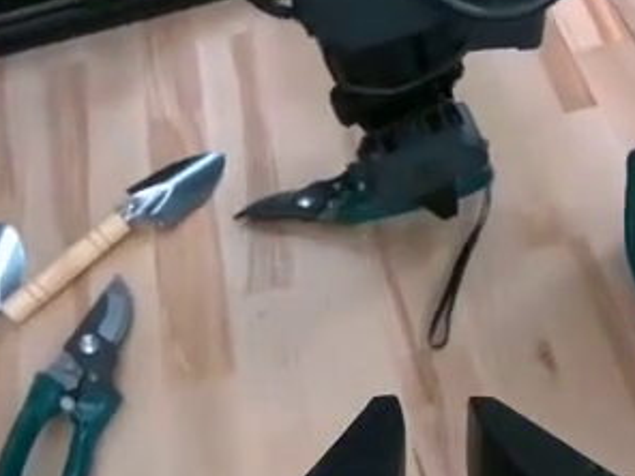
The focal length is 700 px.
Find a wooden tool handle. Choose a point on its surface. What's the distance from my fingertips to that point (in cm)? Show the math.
Where the fingertips would meet: pixel (448, 436), depth ≈ 10.9 cm
Wooden tool handle: pixel (86, 251), depth ≈ 44.3 cm
Forward = object depth - fingertip depth = 44.3 - 10.9 = 33.4 cm
Right of the fingertips ≈ -19.7 cm
Down from the fingertips ≈ -6.0 cm
Distance = sqrt(forward^2 + right^2 + down^2) = sqrt(33.4^2 + (-19.7)^2 + (-6.0)^2) = 39.2 cm
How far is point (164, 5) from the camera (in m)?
0.556
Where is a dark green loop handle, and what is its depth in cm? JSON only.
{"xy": [43, 408], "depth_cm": 39.0}
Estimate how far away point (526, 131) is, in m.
0.462
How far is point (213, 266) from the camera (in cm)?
44.1
